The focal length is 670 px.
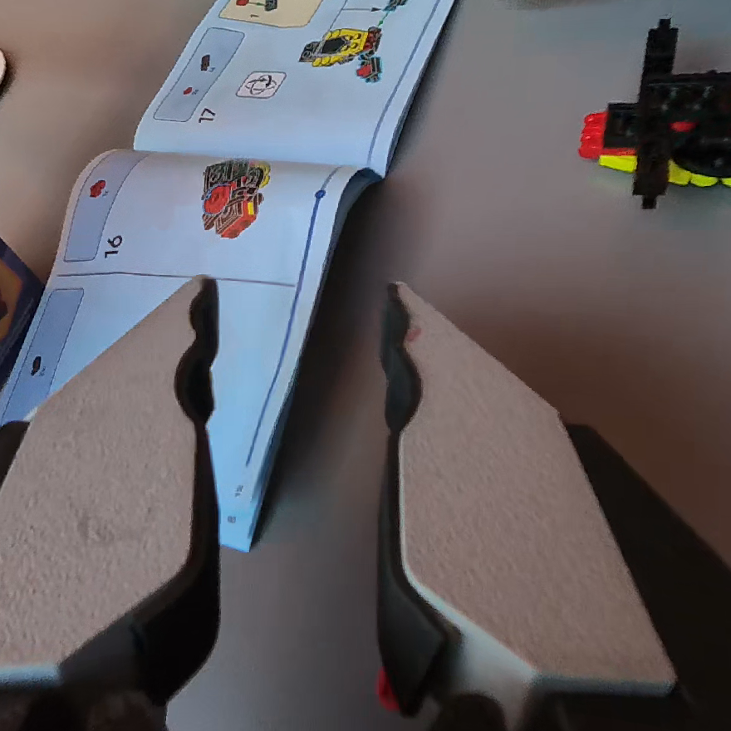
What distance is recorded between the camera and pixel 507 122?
0.230 m

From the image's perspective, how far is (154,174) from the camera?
0.216 meters

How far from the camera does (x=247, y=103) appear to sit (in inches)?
9.68

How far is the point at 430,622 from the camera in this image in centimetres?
7.1

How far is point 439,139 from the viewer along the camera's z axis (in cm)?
23.1

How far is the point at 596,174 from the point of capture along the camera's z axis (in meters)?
0.214

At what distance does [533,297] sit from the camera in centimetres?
19.7

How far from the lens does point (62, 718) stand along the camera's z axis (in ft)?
0.205

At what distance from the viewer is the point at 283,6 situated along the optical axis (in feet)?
0.913
